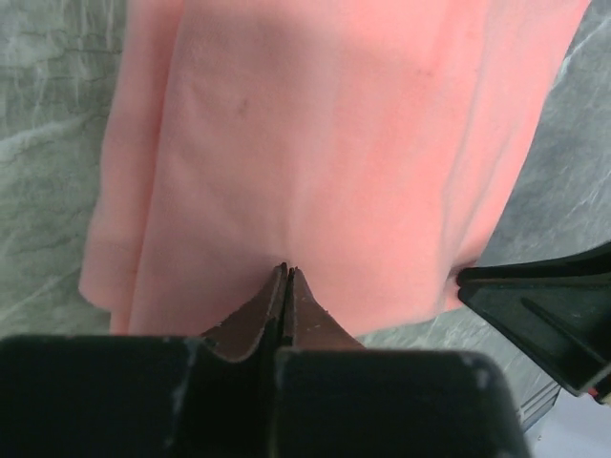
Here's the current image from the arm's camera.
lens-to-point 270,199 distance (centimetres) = 14.5
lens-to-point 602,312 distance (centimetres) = 19.7
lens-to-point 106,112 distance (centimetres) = 11.5
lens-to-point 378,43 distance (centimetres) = 14.6
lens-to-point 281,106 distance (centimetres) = 13.4
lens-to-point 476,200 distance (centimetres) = 22.3
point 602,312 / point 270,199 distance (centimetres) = 18.8
